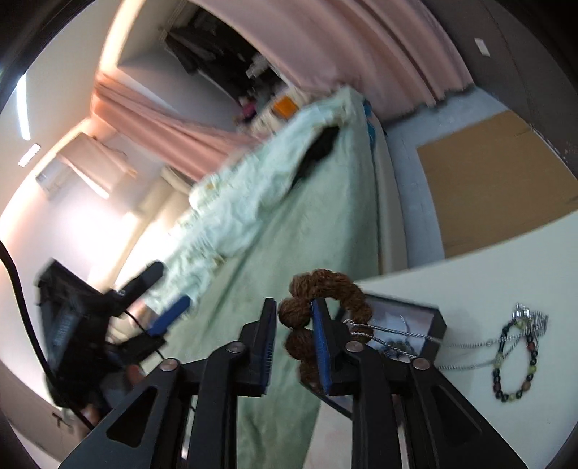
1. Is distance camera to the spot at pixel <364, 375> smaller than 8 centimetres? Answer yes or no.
Yes
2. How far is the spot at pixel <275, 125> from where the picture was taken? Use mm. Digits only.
1513
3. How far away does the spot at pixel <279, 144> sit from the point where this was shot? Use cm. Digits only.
94.8
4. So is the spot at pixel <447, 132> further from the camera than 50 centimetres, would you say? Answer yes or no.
Yes
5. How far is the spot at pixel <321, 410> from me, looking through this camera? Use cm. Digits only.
20.8
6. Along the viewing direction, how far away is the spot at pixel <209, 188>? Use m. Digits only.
1.335
